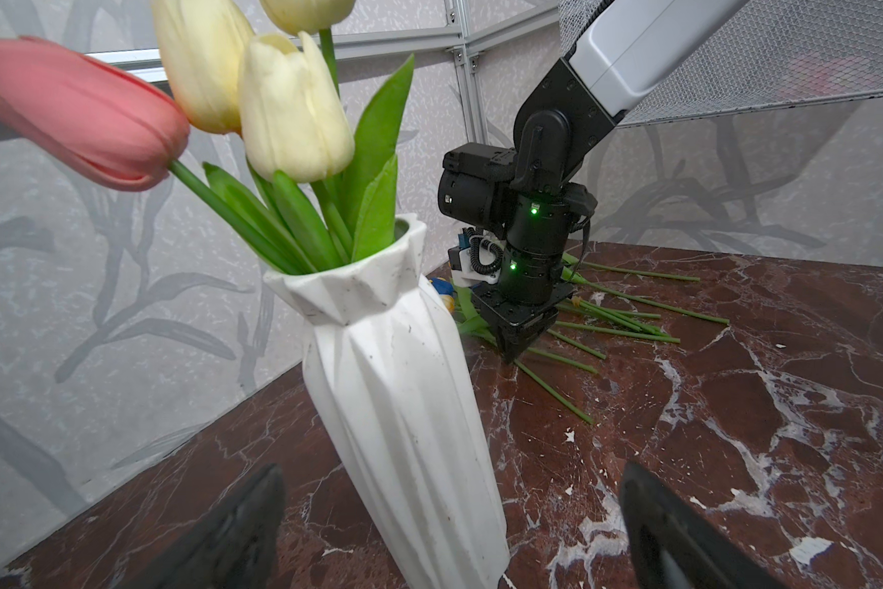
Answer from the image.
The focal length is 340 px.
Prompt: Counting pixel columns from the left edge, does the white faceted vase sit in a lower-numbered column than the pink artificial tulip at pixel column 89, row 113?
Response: no

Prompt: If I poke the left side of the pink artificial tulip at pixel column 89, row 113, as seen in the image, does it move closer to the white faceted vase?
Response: yes

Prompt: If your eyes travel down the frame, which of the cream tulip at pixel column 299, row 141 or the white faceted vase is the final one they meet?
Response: the white faceted vase

